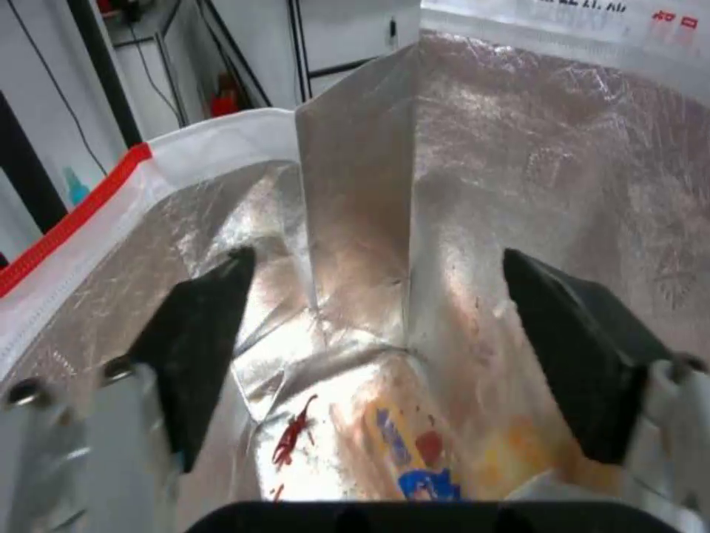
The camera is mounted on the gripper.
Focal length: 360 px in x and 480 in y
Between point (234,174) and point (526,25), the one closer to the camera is point (526,25).
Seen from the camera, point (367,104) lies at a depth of 27.9 centimeters.
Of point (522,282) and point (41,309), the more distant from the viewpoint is point (41,309).
